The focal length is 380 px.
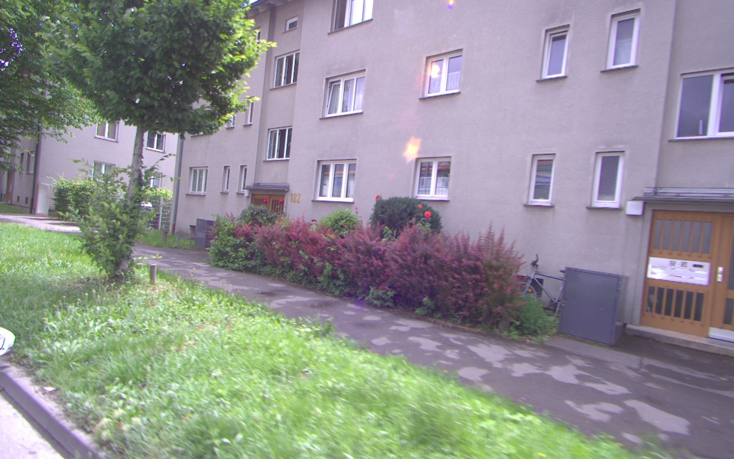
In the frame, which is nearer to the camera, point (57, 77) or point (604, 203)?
point (57, 77)

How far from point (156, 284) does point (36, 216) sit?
69.9 ft

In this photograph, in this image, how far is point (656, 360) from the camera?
17.2 ft

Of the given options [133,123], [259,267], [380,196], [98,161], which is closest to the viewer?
[133,123]

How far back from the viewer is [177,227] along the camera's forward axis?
17.9 metres

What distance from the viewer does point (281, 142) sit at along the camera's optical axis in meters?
15.2

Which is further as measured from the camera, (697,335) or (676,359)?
(697,335)

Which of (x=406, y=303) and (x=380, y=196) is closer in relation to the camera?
(x=406, y=303)

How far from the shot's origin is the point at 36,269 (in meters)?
6.04

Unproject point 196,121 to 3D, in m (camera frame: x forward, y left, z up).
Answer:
(5.46, 2.49, 1.65)

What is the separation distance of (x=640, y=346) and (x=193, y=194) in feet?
56.9

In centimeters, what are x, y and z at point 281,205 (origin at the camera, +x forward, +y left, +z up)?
(1345, 312, 119)

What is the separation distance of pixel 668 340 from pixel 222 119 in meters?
8.03

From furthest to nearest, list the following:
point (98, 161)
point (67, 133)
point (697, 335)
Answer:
point (98, 161) → point (67, 133) → point (697, 335)

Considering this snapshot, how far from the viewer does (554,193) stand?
25.7 ft

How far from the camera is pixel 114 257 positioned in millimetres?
5136

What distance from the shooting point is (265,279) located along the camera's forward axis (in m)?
8.82

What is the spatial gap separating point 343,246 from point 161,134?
371 cm

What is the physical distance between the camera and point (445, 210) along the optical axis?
934 centimetres

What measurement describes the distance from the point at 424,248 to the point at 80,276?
5.25 meters

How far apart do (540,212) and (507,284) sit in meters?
3.03

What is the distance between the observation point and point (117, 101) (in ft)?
15.6

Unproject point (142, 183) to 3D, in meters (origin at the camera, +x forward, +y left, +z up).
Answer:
(5.35, 3.20, 0.77)
